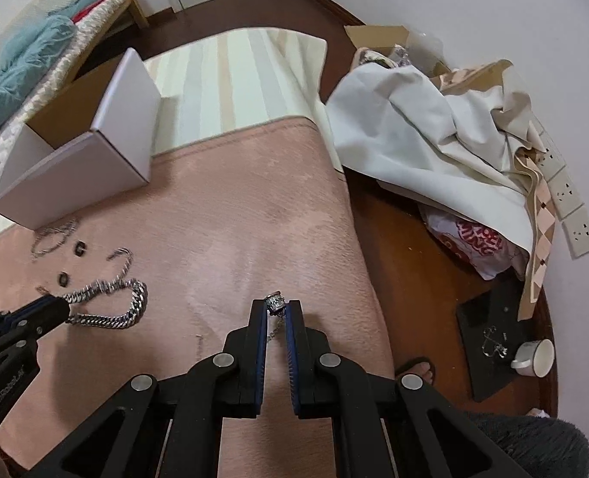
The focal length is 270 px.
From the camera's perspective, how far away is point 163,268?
16.2cm

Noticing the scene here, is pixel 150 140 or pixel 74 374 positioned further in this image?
pixel 150 140

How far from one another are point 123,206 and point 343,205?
0.171 meters

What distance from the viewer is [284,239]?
16.2cm

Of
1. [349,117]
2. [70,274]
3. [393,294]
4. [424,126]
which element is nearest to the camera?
[70,274]

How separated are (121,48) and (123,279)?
213.5 centimetres

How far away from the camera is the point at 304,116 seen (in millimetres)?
199

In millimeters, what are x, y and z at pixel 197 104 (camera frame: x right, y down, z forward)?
(-90, -128, 217)

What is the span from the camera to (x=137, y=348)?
14.3 cm

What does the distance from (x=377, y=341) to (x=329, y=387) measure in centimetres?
8.0

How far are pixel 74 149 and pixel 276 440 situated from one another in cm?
22.5

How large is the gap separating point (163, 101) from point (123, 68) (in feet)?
0.252

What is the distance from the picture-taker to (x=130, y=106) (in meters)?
0.164

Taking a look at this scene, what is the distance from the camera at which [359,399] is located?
0.193ft

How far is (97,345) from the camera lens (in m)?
0.144

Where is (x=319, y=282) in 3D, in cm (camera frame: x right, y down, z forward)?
(1.4, 2.5, 15.1)

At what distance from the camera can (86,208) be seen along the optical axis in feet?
0.615

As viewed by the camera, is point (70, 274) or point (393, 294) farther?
point (393, 294)

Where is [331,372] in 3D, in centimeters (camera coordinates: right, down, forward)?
(1.1, 3.9, 7.1)

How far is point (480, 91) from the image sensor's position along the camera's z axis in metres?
0.386

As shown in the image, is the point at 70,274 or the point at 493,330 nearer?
the point at 70,274

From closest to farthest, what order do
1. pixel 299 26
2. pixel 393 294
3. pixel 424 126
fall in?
pixel 424 126
pixel 393 294
pixel 299 26

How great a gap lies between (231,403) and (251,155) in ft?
0.542
